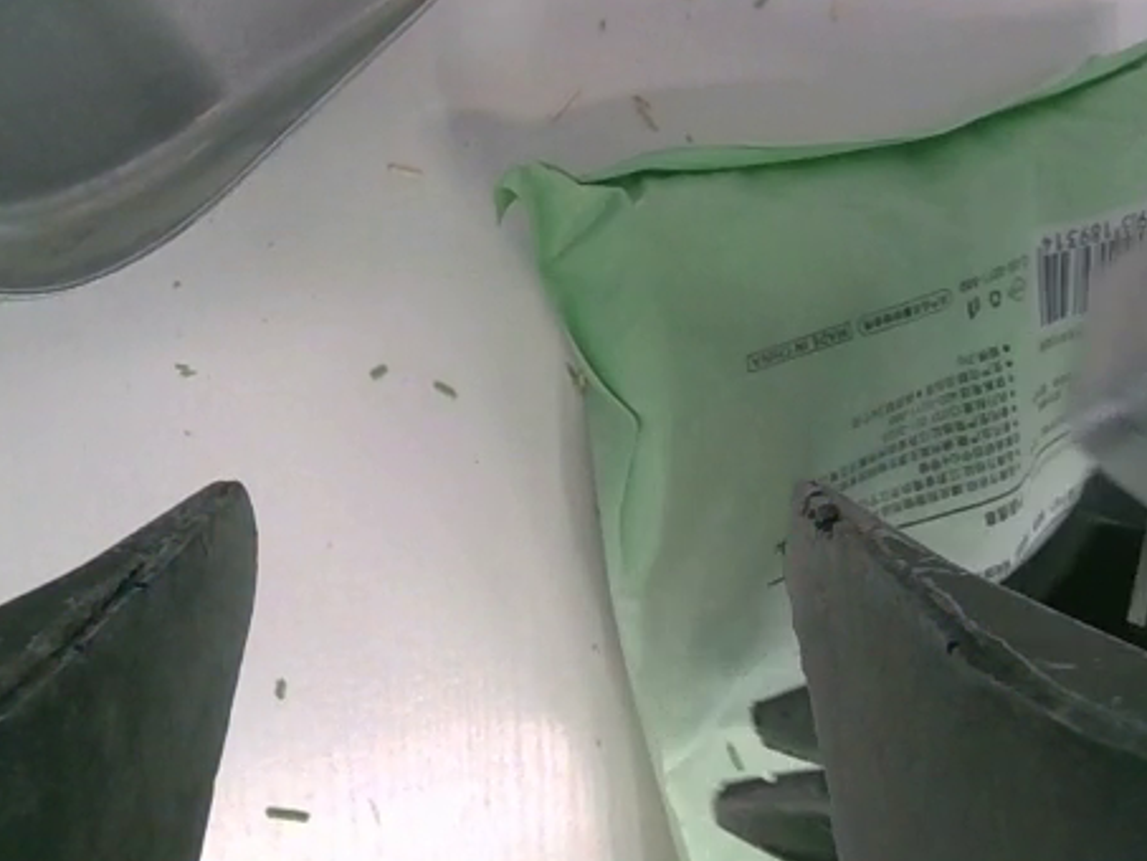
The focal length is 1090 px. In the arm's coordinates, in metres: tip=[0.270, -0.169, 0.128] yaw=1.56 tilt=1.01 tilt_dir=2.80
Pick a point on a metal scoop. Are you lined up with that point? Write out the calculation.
Metal scoop: at (64, 6)
Spot straight below the gripper: (289, 477)
Gap right in the picture ≈ -0.052 m
Gap up in the picture ≈ 0.098 m
Picture right, in the arm's axes = (cos(yaw), sin(yaw)) = (cos(1.56), sin(1.56)) = (0.011, 1.000)
Picture up, in the arm's axes = (-sin(yaw), cos(yaw)) = (-1.000, 0.011)
Move = gap right · picture right + gap up · picture up = -0.052 · (0.011, 1.000) + 0.098 · (-1.000, 0.011) = (-0.099, -0.051) m
New position = tip + move = (0.270, -0.169) + (-0.099, -0.051) = (0.171, -0.220) m
Distance to move = √((-0.099)² + (-0.051)²) = 0.111 m
Lined up (within 0.02 m)? 0.111 ≥ 0.02, so no
